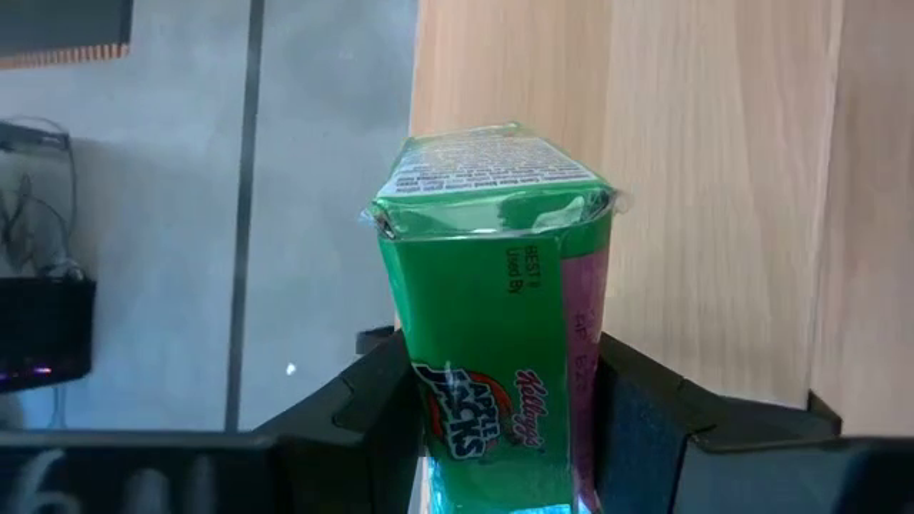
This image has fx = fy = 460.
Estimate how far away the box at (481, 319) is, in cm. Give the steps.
True size ≈ 3.4 cm
Edges: (399, 319), (601, 319)
Size in pixels = 601 - 399 = 202 px
Depth = focal length × true size / size in pixels = 460 × 3.4 / 202 = 7.7 cm
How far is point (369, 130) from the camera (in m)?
1.490
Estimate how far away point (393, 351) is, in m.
0.085
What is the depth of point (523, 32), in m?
0.234
